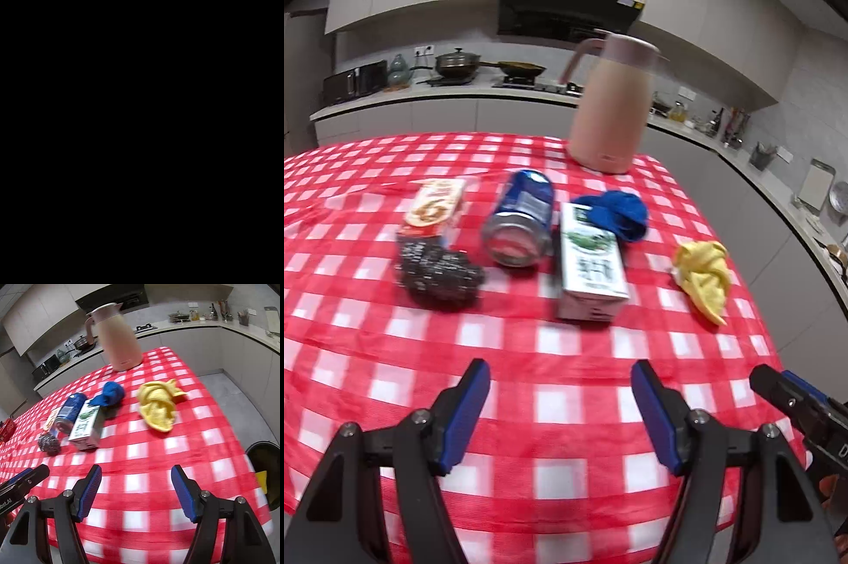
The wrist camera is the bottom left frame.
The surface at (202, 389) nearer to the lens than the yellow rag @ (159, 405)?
Nope
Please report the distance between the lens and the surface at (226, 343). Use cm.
120.0 cm
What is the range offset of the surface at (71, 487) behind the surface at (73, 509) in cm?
14.1 cm
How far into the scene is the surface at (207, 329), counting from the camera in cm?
121.9 cm
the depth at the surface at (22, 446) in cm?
38.2 cm
